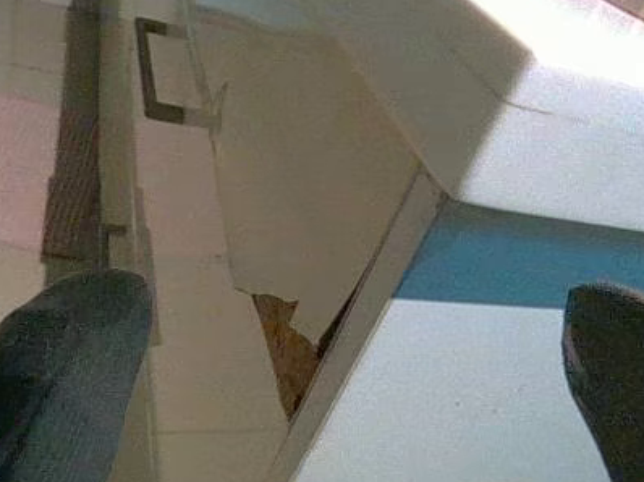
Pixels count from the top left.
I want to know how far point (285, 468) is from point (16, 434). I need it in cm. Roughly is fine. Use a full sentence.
Measured in 3D, the distance from point (285, 468) to point (16, 434) is 22 cm.
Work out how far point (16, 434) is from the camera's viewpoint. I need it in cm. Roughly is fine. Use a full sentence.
Relative to the camera, point (16, 434) sits at a depth of 6 cm.
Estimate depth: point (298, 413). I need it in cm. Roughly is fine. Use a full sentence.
The distance from the camera to point (298, 413) is 26 cm.
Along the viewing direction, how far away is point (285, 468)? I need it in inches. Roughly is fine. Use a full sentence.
From the lens, point (285, 468) is about 10 in away.
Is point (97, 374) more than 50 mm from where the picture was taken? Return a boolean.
True
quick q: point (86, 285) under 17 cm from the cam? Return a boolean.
True
